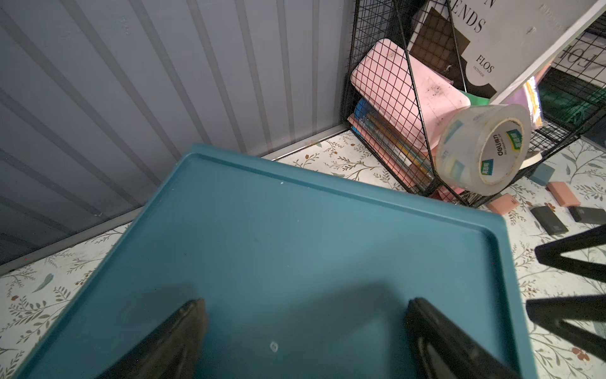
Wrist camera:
If I'm looking through this camera, how far away is pixel (430, 76)? Report lengths in centimetres.
Answer:
32.6
does the camera sit more than 40 cm from pixel (103, 97)
Reply YES or NO.
Answer:
NO.
Need depth of pixel (172, 105) from the camera. Report lengths in centimetres.
Answer:
32.1
distance pixel (430, 76) and pixel (163, 325)
Report lengths in centimetres.
Answer:
40.8
State how much farther from the camera pixel (81, 206) is than pixel (163, 325). Report lengths in centimetres.
Answer:
29.0
What's the distance from my viewpoint to pixel (225, 195)? Report lengths in centimetres.
Answer:
13.3
What's the as-the-crow-flies distance from pixel (305, 213) to pixel (81, 206)? Report lengths in centimetres.
Answer:
45.6
